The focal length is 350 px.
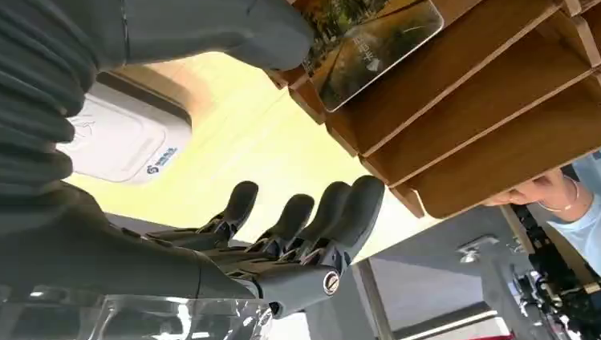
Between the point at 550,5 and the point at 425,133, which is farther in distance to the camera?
the point at 425,133

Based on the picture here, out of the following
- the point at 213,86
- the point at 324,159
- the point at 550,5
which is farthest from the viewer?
the point at 324,159

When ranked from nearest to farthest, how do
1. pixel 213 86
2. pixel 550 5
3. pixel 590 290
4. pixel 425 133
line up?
pixel 550 5 < pixel 425 133 < pixel 213 86 < pixel 590 290

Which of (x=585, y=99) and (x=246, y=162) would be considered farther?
(x=246, y=162)

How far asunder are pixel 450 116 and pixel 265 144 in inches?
7.56

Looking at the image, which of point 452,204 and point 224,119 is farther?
point 224,119

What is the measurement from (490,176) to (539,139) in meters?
0.028

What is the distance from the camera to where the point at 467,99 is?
17.3cm

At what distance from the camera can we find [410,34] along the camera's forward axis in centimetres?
12.7

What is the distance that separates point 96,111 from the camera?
224 millimetres

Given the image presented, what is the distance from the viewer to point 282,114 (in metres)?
0.307

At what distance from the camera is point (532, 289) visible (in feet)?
6.117

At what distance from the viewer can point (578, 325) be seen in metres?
1.653

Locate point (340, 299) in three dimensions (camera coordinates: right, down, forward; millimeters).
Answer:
(166, 535, 1408)

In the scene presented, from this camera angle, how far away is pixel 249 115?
11.80 inches

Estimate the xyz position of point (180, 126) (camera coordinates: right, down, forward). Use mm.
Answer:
(-88, -32, 260)

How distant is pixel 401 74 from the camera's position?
171 mm

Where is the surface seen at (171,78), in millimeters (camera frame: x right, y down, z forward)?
(-93, -66, 253)

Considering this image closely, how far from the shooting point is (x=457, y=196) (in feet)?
0.617

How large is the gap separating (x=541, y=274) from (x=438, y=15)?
2.228 metres

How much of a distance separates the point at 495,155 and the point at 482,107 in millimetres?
31

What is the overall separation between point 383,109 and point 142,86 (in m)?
0.173

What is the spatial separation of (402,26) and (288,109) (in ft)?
0.595
